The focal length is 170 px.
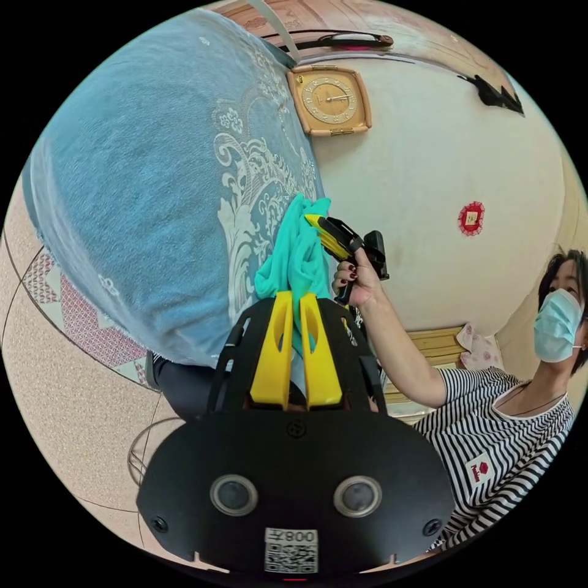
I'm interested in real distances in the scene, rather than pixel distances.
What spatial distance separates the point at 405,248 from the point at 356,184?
31.24 inches

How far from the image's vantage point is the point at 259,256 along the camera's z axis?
0.894ft

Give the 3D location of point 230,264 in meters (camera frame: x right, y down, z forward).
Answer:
(-0.076, -0.040, 0.191)

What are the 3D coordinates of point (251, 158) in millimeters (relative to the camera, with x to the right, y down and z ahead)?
(-80, -254, 244)

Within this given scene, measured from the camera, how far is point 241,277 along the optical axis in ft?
0.692

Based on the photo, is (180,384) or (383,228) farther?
(383,228)

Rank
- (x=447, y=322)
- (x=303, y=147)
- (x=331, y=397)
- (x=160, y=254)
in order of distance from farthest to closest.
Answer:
(x=447, y=322), (x=303, y=147), (x=160, y=254), (x=331, y=397)

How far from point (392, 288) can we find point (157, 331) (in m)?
2.162

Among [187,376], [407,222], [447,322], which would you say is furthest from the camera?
[447,322]

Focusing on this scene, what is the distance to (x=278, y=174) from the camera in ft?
1.220

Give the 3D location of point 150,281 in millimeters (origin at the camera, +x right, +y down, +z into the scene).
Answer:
(-131, -15, 122)

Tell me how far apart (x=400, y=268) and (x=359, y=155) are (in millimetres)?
1198

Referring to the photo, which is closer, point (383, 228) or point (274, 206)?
point (274, 206)

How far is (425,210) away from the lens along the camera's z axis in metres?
1.103

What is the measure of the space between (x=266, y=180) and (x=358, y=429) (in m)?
0.398

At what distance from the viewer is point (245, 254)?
8.89 inches

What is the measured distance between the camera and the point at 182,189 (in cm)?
12.2

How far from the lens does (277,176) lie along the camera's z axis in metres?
0.363

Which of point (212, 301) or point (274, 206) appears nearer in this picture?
point (212, 301)

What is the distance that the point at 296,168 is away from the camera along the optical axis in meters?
0.550

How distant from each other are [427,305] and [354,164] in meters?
2.017

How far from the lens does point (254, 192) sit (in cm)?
25.8

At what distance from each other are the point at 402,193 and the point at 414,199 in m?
0.125
